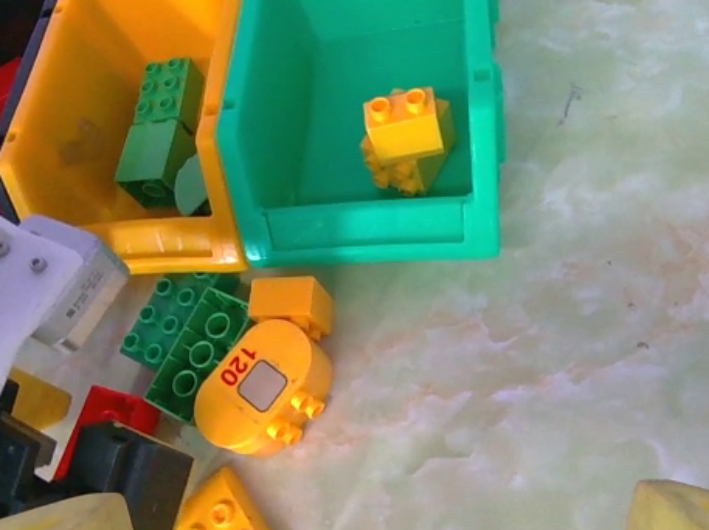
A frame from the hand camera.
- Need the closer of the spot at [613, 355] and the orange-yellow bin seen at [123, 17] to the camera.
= spot at [613, 355]
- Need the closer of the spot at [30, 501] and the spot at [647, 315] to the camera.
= spot at [30, 501]
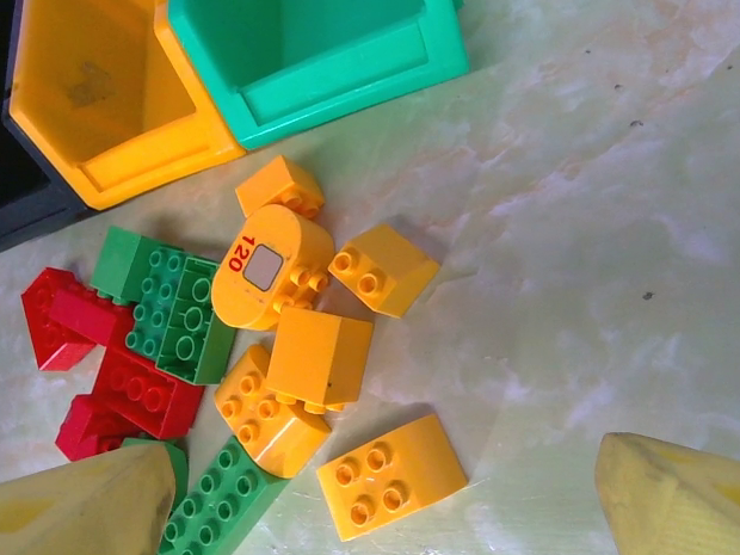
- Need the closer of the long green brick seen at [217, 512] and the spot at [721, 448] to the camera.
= spot at [721, 448]
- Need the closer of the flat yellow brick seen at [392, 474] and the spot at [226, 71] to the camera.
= flat yellow brick seen at [392, 474]
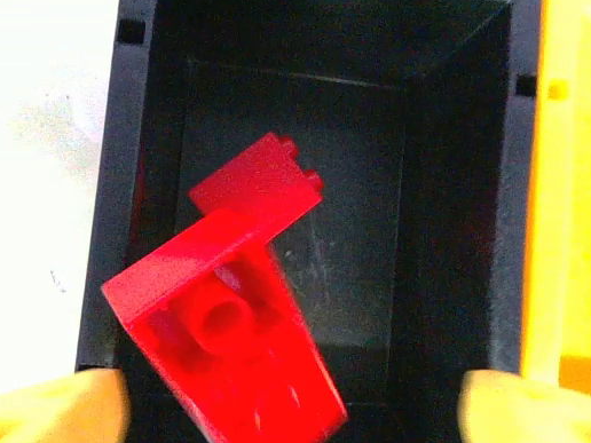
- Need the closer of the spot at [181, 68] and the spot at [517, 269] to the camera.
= spot at [517, 269]
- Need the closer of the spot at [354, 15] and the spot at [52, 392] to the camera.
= spot at [52, 392]
